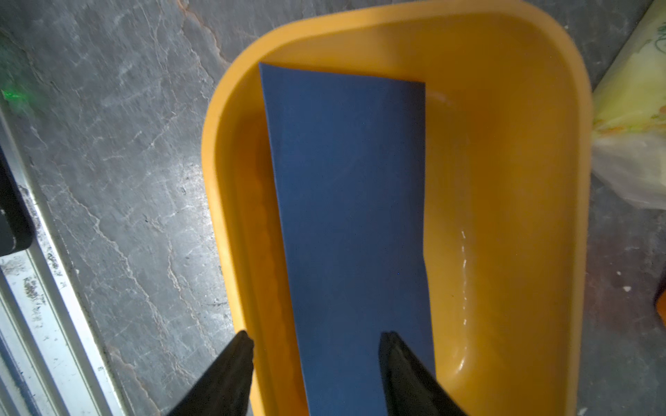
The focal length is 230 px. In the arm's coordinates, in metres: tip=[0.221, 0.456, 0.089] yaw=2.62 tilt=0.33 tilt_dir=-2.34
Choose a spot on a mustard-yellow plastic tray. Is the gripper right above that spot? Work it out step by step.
Mustard-yellow plastic tray: at (507, 347)
Where the gripper would land: (320, 314)
Offset right in the picture ≈ 0.124 m
Offset up in the picture ≈ -0.039 m
Picture right, in the arm's axes = (cos(yaw), sin(yaw)) = (cos(2.62), sin(2.62)) = (-0.867, 0.498)
Picture up, in the arm's axes = (-sin(yaw), cos(yaw)) = (-0.498, -0.867)
Move = offset right · picture right + offset up · picture up = 0.124 · (-0.867, 0.498) + (-0.039) · (-0.498, -0.867) = (-0.088, 0.096) m
Target = tip + move = (0.221, 0.456) + (-0.088, 0.096) = (0.133, 0.552) m
Length of the move = √((-0.088)² + 0.096²) = 0.130 m
Lined up (within 0.02 m)? 0.130 ≥ 0.02, so no
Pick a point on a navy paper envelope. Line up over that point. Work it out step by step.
Navy paper envelope: at (345, 123)
Where the gripper would land: (320, 314)
Offset right in the picture ≈ 0.013 m
Offset up in the picture ≈ 0.086 m
Picture right, in the arm's axes = (cos(yaw), sin(yaw)) = (cos(2.62), sin(2.62)) = (-0.867, 0.498)
Picture up, in the arm's axes = (-sin(yaw), cos(yaw)) = (-0.498, -0.867)
Move = offset right · picture right + offset up · picture up = 0.013 · (-0.867, 0.498) + 0.086 · (-0.498, -0.867) = (-0.054, -0.068) m
Target = tip + move = (0.221, 0.456) + (-0.054, -0.068) = (0.167, 0.388) m
Length of the move = √((-0.054)² + (-0.068)²) = 0.087 m
Lined up before moving (within 0.02 m)? 0.087 ≥ 0.02, so no
